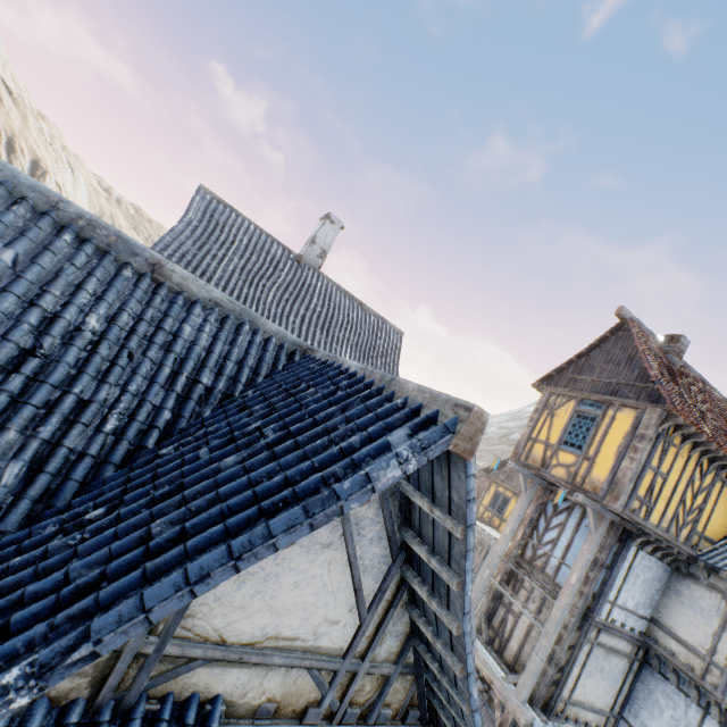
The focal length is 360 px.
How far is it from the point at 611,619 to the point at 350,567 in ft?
39.7

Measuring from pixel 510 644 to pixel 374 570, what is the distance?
12.4 m

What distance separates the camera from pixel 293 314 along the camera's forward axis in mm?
13195

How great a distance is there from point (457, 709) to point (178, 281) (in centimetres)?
499

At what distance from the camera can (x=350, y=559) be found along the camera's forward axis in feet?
9.95

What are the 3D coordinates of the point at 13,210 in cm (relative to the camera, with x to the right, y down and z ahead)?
(-314, -137, 325)

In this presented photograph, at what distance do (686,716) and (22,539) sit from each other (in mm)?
15955

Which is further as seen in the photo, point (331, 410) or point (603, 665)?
point (603, 665)

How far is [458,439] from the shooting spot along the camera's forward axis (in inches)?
87.3

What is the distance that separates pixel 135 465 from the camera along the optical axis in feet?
9.82

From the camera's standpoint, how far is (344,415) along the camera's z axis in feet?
9.05

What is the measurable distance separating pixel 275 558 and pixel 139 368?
214cm

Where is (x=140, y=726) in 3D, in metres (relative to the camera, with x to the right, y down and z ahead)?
(-1.46, 2.37, 2.38)

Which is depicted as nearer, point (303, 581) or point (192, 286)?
point (303, 581)

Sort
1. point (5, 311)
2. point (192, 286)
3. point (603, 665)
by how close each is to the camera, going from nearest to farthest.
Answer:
point (5, 311)
point (192, 286)
point (603, 665)

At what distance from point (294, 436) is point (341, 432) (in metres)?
0.42

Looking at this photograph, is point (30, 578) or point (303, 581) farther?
point (303, 581)

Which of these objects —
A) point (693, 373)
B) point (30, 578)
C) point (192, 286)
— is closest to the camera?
point (30, 578)

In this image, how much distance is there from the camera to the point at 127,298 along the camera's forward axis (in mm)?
3656

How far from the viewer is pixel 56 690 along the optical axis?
2.22m

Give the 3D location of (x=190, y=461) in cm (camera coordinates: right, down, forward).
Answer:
(-133, 76, 280)

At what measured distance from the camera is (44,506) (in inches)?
105

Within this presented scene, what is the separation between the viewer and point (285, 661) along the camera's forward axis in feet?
9.53
